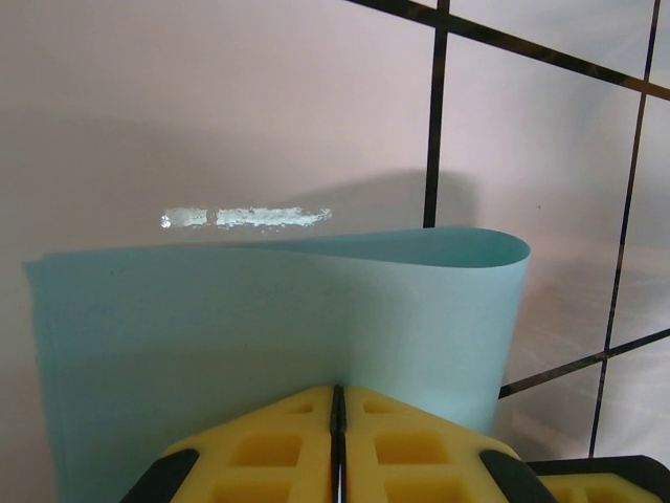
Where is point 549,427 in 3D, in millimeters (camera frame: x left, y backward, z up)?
(-78, -148, -62)

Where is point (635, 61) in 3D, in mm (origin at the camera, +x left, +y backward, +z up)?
(-103, -140, 66)

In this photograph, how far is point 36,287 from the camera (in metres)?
0.063

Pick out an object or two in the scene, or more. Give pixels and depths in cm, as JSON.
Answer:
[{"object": "paper", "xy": [262, 314], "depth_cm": 8.2}]

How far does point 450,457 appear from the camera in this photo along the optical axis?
62 mm

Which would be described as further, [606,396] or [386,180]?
[606,396]

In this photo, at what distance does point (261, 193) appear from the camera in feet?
0.258

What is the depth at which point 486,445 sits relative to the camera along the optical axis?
65 mm

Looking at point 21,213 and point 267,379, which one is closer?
point 21,213

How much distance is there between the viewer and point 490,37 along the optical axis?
10.3cm

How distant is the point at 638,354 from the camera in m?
0.177

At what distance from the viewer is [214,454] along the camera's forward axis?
0.063 m

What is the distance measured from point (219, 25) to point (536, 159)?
94 millimetres

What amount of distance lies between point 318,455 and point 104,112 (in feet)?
0.204

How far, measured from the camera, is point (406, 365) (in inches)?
3.95

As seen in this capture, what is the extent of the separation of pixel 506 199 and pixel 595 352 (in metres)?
0.084

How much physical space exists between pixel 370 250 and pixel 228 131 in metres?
0.040

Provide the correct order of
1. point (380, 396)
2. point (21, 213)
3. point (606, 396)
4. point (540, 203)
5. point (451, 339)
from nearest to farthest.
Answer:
point (21, 213) < point (380, 396) < point (451, 339) < point (540, 203) < point (606, 396)
